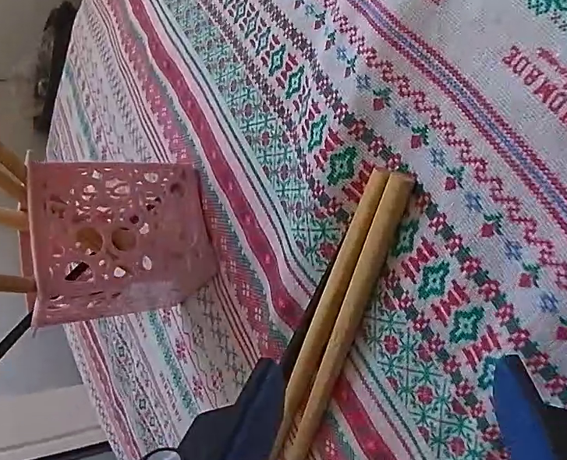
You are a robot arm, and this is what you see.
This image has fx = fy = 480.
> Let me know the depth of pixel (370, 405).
Depth: 17.1cm.
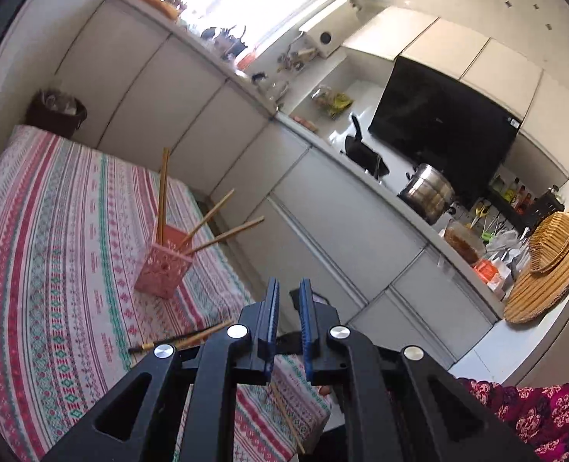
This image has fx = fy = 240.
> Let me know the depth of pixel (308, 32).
Depth: 128.3cm.
